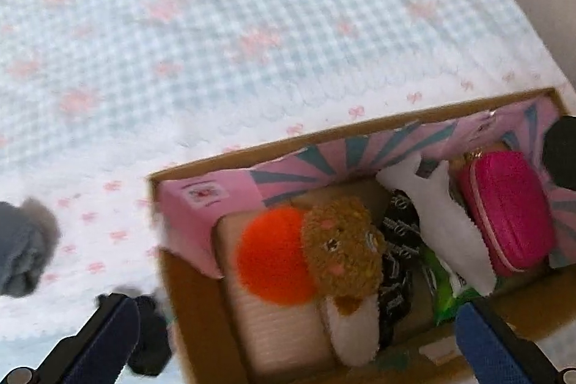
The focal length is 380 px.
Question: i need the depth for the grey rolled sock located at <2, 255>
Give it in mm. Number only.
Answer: 255

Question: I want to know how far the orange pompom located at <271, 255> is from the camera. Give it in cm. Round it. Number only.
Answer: 27

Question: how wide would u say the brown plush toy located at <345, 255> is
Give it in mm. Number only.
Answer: 54

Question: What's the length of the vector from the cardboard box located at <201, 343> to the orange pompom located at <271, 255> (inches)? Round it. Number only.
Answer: 3

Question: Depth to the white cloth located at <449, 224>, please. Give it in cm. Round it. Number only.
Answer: 25

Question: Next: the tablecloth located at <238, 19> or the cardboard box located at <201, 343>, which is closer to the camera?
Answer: cardboard box

